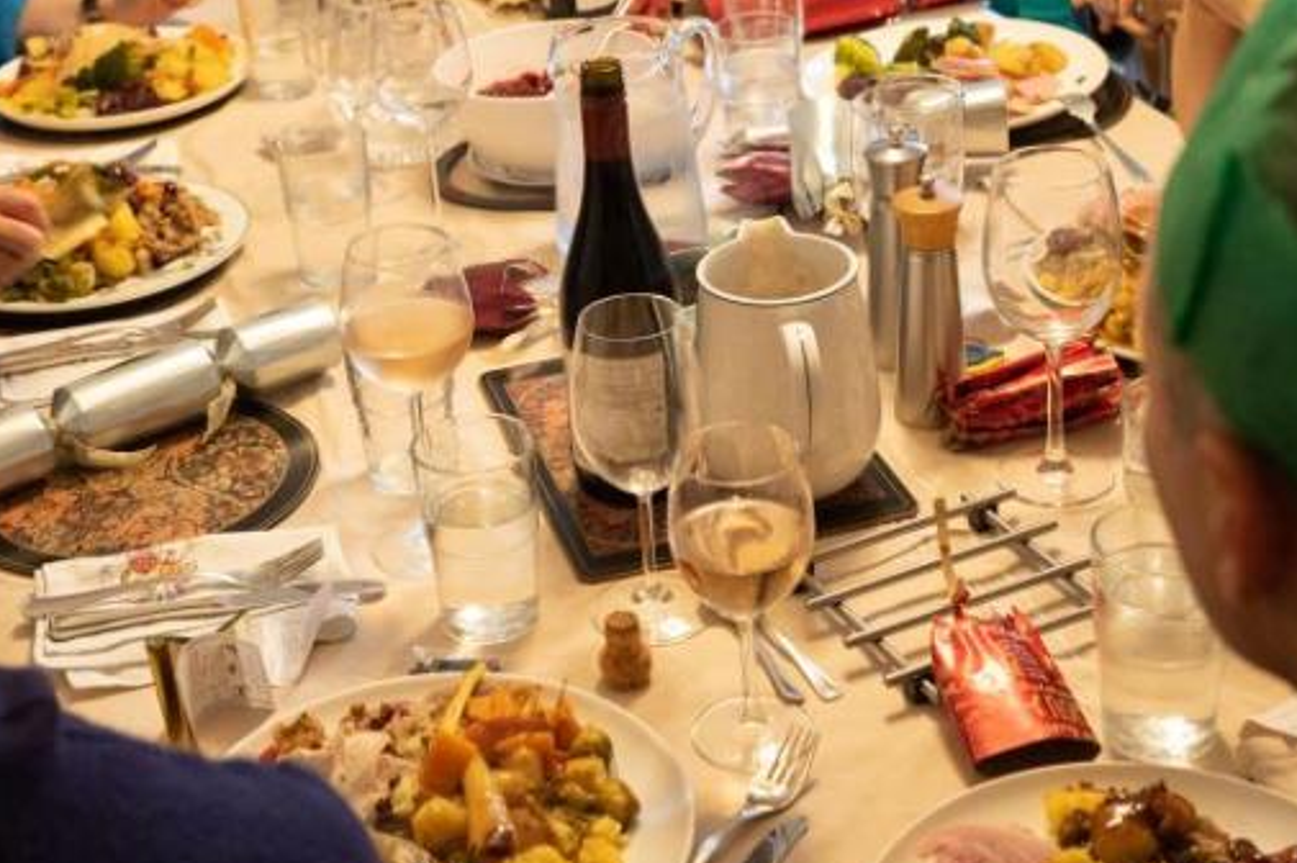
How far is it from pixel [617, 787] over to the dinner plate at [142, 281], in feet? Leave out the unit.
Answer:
2.5
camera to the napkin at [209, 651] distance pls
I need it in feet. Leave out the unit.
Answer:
5.6
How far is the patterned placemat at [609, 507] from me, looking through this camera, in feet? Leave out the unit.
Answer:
6.1
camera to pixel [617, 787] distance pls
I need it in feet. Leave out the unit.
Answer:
5.3
